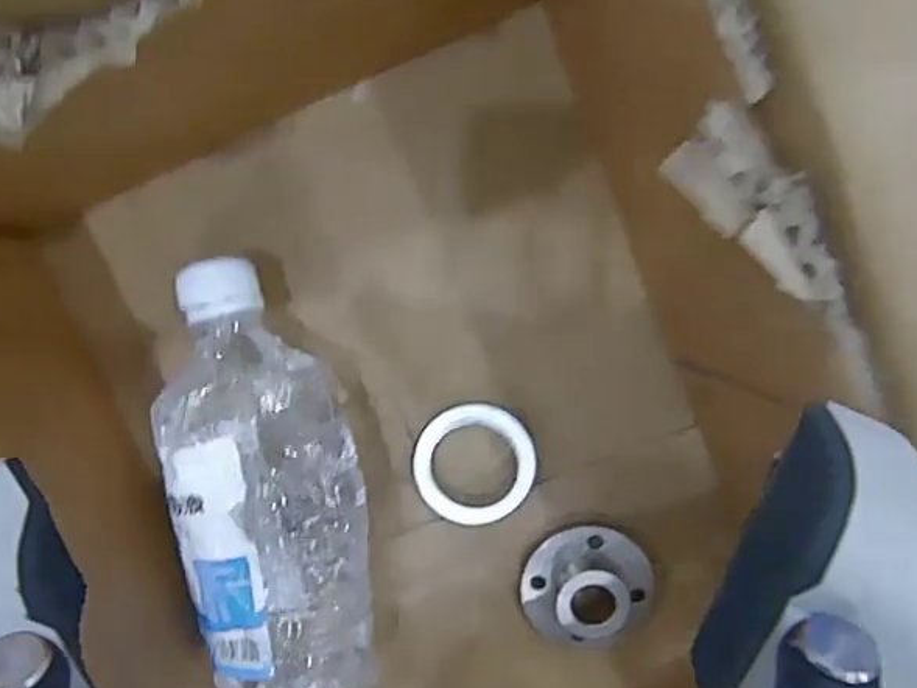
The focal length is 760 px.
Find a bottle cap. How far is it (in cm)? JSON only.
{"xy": [209, 288], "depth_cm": 26.2}
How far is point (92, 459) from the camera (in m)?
0.280
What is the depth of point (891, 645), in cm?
7.6
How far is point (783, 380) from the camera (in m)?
0.191
